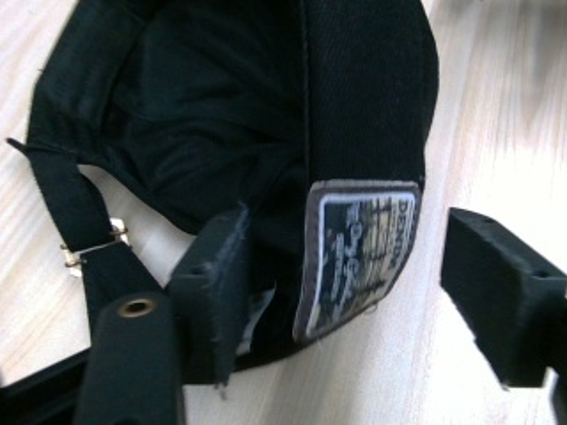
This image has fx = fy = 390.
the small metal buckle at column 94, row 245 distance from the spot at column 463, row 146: 19.3 cm.
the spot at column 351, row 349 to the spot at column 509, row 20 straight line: 24.4 cm.
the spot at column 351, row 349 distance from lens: 16.2 cm.
